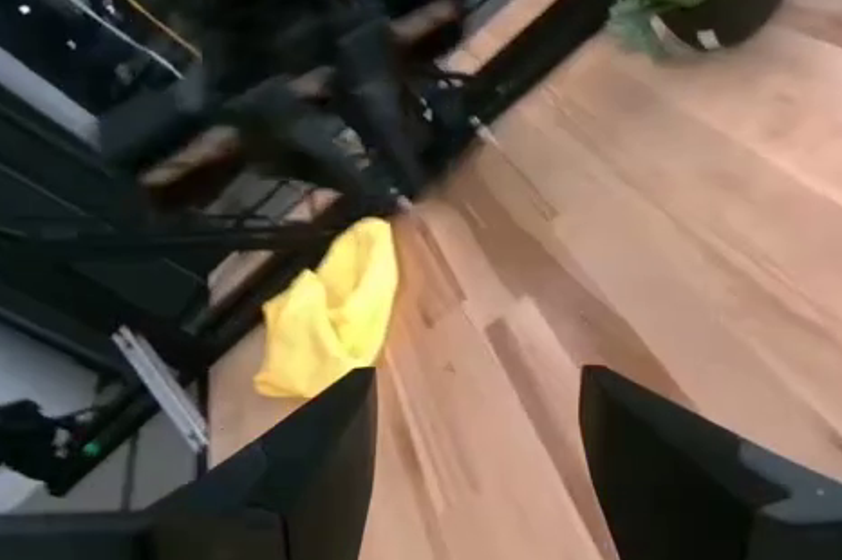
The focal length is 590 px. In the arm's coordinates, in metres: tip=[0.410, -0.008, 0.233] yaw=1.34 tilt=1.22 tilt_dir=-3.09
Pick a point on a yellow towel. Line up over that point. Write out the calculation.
Yellow towel: pixel (329, 317)
Going straight down, the gripper lands: below the image
Gap right in the image: about -0.273 m
Gap up in the image: about 0.294 m
Image right, in the arm's axes = (cos(yaw), sin(yaw)) = (cos(1.34), sin(1.34)) = (0.229, 0.973)
Image up, in the arm's axes = (-sin(yaw), cos(yaw)) = (-0.973, 0.229)
Move = gap right * image right + gap up * image up = -0.273 * (0.229, 0.973) + 0.294 * (-0.973, 0.229) = (-0.349, -0.198) m
Goal = tip + move = (0.410, -0.008) + (-0.349, -0.198) = (0.061, -0.206) m
Distance to move = sqrt((-0.349)^2 + (-0.198)^2) = 0.401 m
Already lined up (within 0.02 m)? 0.401 >= 0.02, so no
